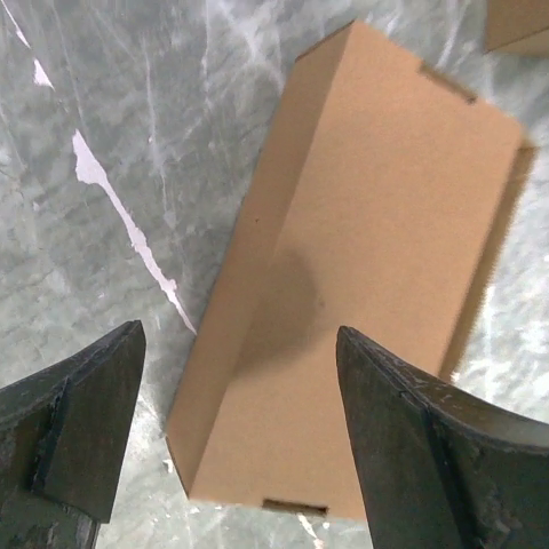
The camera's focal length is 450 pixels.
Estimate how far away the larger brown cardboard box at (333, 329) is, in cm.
17.2
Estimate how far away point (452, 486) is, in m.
0.071
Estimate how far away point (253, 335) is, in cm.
16.0
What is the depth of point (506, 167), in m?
0.190
